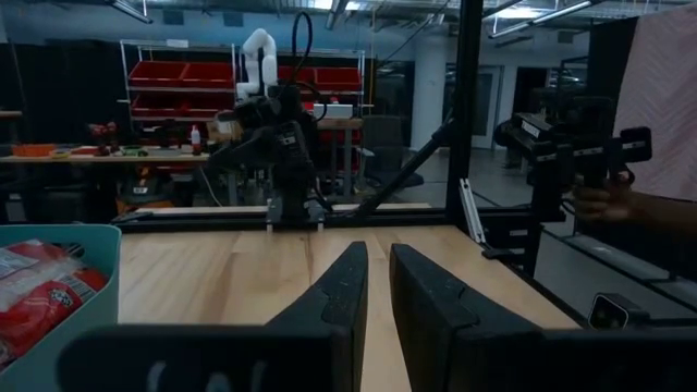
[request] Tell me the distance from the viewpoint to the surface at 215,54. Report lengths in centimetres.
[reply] 435.5 centimetres
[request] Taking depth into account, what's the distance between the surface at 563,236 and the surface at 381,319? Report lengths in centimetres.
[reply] 342.2 centimetres
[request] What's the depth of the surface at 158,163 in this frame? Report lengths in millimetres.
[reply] 3014 millimetres
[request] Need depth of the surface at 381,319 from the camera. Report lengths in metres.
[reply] 0.454 metres
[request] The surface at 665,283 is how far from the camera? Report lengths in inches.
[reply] 94.0 inches
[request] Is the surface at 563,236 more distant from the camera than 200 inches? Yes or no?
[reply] no
